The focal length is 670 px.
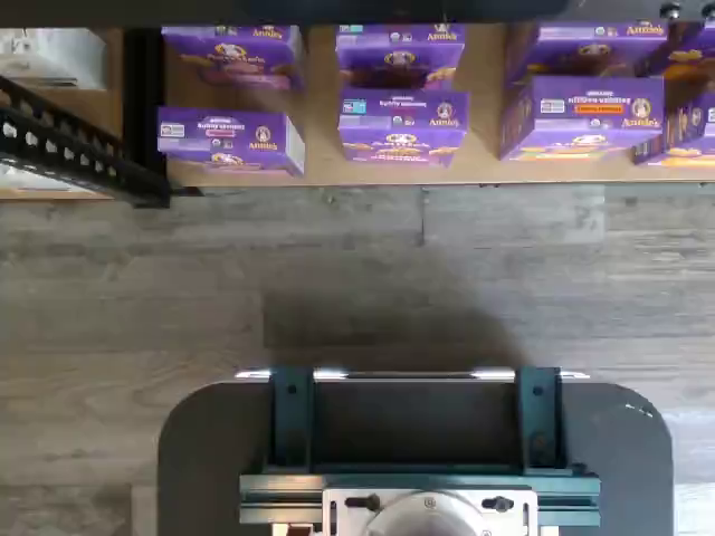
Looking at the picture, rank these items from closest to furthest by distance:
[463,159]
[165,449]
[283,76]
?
1. [165,449]
2. [283,76]
3. [463,159]

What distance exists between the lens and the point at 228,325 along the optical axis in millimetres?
1006

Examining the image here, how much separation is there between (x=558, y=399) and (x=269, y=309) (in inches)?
19.34

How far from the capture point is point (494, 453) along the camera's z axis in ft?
2.206

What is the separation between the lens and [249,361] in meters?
1.007

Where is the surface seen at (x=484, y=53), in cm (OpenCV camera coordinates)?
(15.8, -30.6, 91.3)

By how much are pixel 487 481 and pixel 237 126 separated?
1.443 ft

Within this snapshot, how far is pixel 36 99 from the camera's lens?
0.628 meters

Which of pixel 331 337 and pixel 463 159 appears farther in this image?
pixel 331 337

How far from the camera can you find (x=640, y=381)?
0.991 m

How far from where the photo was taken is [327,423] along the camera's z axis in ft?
2.223

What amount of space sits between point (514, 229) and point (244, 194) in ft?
1.321

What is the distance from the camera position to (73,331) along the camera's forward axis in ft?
3.330

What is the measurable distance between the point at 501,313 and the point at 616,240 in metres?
0.196

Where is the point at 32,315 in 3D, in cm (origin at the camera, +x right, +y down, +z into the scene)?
(-50.1, 5.3, 101.7)

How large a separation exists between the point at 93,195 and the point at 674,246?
0.834m

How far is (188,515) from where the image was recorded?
68.0 cm

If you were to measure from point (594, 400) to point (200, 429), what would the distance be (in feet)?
1.289

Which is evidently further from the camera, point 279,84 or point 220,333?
point 220,333

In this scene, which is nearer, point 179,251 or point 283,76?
point 283,76

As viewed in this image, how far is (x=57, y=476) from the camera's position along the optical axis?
3.360 feet

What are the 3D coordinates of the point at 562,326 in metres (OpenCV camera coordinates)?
(0.287, 0.068, 0.992)

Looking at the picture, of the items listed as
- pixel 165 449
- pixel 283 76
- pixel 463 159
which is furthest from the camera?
pixel 463 159
